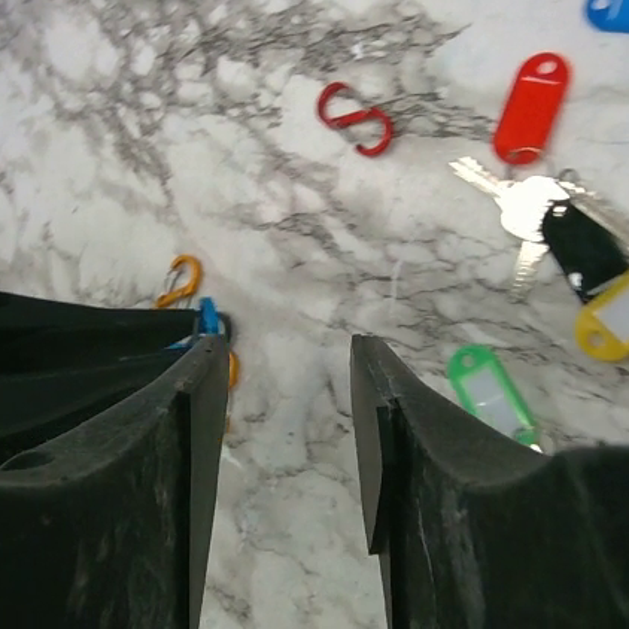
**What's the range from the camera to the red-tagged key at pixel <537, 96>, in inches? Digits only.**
9.4

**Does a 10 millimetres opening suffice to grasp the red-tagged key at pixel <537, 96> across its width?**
no

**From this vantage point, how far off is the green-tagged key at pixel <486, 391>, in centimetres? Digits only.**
24.0

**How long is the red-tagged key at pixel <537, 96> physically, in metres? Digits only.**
0.048

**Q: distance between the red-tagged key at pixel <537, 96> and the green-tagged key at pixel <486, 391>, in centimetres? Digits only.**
12.3

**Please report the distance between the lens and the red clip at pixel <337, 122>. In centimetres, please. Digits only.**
29.5

